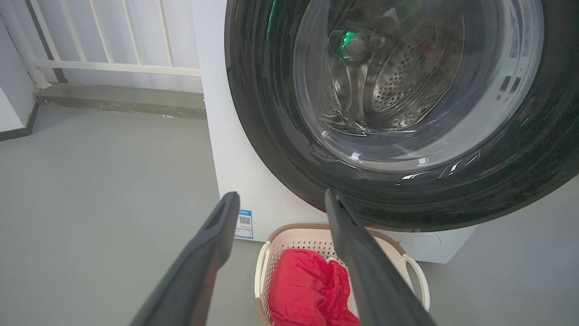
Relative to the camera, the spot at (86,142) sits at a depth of 35.7 inches.
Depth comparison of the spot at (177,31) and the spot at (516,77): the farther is the spot at (177,31).
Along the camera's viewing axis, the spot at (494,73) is 12.1 inches out.
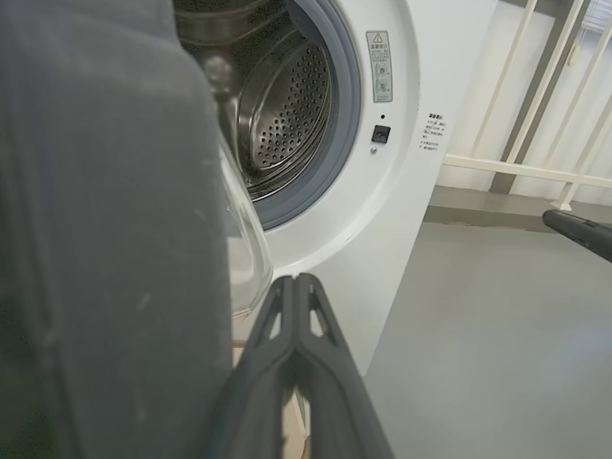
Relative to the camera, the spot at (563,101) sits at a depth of 50.7 inches.
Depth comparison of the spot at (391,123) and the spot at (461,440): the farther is the spot at (461,440).
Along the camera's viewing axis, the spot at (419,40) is 16.4 inches out.
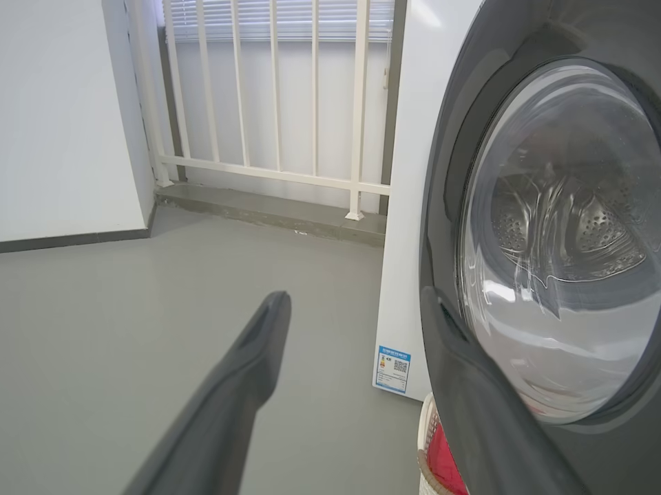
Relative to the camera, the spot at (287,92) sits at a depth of 50.3 inches.
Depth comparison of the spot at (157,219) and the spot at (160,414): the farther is the spot at (157,219).
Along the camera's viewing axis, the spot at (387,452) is 22.6 inches out.
